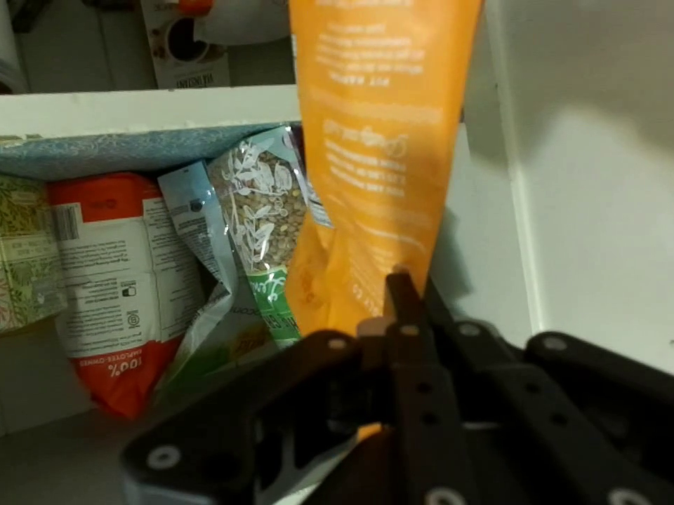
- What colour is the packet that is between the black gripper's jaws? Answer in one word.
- Orange
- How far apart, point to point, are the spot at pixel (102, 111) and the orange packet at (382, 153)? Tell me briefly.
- Just about 17.5 cm.
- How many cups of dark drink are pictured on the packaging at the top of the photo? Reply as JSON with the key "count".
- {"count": 1}
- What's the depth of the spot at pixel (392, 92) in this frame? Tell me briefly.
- 14.3 cm or so.
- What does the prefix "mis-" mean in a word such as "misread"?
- It means that something is done wrongly or badly.
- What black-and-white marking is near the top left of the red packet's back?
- a striped barcode
